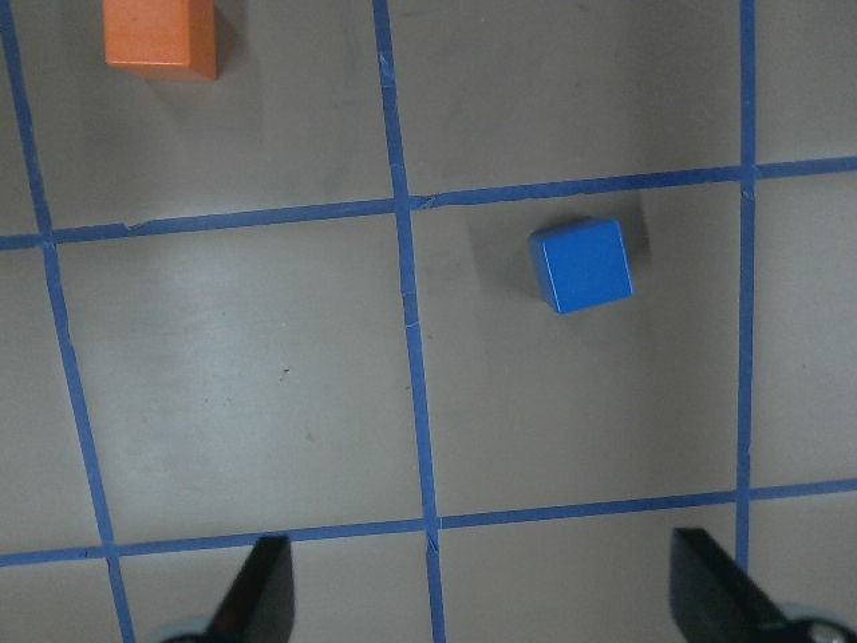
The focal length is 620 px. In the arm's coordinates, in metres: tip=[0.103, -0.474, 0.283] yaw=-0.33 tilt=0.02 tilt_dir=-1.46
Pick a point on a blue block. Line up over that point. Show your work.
Blue block: pixel (579, 257)
Spot straight below the gripper: (445, 350)
Error right in the image ≈ 0.082 m
Error up in the image ≈ 0.065 m
Image right, in the arm's axes = (cos(yaw), sin(yaw)) = (cos(-0.33), sin(-0.33)) = (0.946, -0.324)
Image up, in the arm's axes = (-sin(yaw), cos(yaw)) = (0.324, 0.946)
Move = error right × image right + error up × image up = 0.082 × (0.946, -0.324) + 0.065 × (0.324, 0.946) = (0.099, 0.035) m
New position = tip + move = (0.103, -0.474) + (0.099, 0.035) = (0.202, -0.439) m
Length of the move = √(0.099² + 0.035²) = 0.105 m
Already lined up (within 0.02 m)? 0.105 ≥ 0.02, so no
